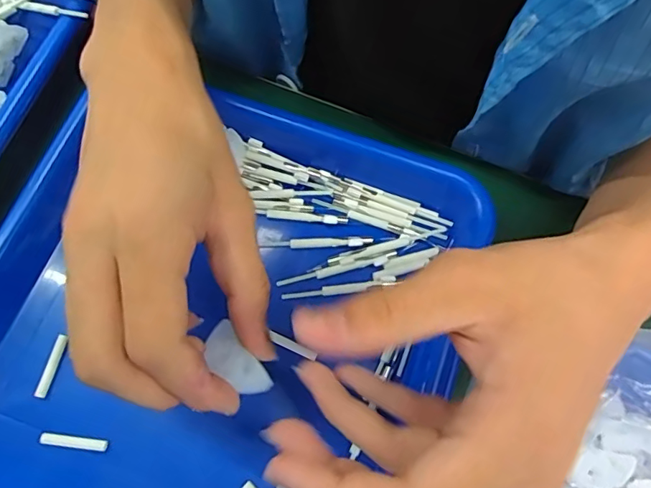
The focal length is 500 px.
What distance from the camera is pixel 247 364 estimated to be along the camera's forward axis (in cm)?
21.1

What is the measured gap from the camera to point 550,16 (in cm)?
18.6

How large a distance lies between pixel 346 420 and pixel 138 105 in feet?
0.498

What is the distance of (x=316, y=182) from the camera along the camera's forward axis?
0.979 ft

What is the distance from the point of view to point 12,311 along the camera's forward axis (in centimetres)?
26.6

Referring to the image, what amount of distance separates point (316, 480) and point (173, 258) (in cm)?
8.6

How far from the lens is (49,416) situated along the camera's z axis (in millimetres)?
253

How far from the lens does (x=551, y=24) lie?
0.614 ft

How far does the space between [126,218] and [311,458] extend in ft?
0.328

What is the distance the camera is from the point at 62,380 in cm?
26.0

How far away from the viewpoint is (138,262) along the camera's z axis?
0.542ft

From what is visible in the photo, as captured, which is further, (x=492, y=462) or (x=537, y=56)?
(x=537, y=56)

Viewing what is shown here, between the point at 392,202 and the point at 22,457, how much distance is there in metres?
0.240

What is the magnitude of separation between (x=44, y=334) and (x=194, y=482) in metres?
0.114

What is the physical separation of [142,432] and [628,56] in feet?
0.905

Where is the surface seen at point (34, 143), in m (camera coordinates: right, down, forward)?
(-0.181, -0.062, 0.302)

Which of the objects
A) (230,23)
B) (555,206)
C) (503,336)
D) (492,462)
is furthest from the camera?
(555,206)

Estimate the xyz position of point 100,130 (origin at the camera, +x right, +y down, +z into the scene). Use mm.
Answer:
(-92, -46, 200)

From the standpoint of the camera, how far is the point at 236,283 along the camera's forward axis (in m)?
0.206

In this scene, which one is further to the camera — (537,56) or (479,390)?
(537,56)

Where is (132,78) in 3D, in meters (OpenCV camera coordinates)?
(-0.079, -0.068, 0.202)

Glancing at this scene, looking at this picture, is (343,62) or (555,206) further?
(555,206)

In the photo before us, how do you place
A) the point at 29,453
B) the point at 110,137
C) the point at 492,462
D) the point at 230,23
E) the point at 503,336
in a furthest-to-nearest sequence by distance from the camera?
the point at 230,23, the point at 29,453, the point at 110,137, the point at 503,336, the point at 492,462
